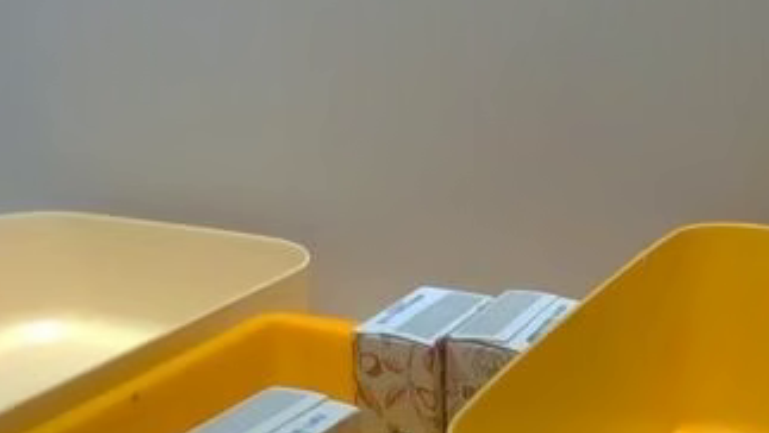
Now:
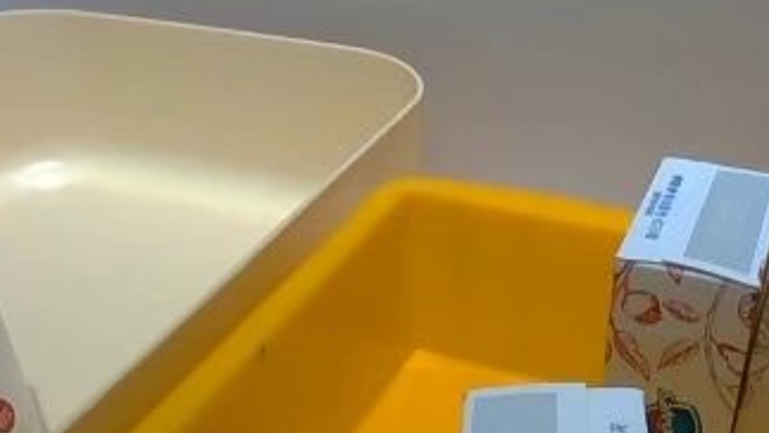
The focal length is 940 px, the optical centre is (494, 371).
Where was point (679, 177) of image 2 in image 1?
[422, 295]
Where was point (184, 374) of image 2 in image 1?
[79, 404]
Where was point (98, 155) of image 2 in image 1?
[88, 318]
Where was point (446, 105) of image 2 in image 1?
[340, 281]
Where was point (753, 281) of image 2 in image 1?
[430, 343]
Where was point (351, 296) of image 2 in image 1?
[217, 381]
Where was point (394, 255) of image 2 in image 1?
[259, 362]
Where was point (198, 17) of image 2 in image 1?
[170, 219]
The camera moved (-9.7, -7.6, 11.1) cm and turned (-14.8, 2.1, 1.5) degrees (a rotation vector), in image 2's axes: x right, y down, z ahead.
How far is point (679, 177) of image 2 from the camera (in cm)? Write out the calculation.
Match in image 1: (422, 295)
Lens distortion: small
Corrected for the turn = (422, 295) rotated by (14.8, -2.1, -1.5) degrees = (377, 41)
Disparity in x = 377 − 679 = -302 px
Pixels from centre = 377 − 494 = -117 px
Depth = (focal length × move right − pixels from centre × move ahead) ÷ disparity = (940 × (-9.7) − (-117) × 11.1) ÷ (-302) = (-9118 − (-1298.7)) ÷ (-302) = -7819.3 ÷ (-302) = 25.9 cm
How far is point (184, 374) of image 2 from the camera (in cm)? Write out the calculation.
Match in image 1: (79, 404)
Lens distortion: small
Corrected for the turn = (79, 404) rotated by (14.8, -2.1, -1.5) degrees = (24, 168)
Disparity in y = 168 − 374 = -206 px
Pixels from centre = 168 − 371 = -203 px
Depth = (focal length × move down − pixels from centre × move ahead) ÷ disparity = (940 × (-7.6) − (-203) × 11.1) ÷ (-206) = (-7144 − (-2253.3)) ÷ (-206) = -4890.7 ÷ (-206) = 23.7 cm
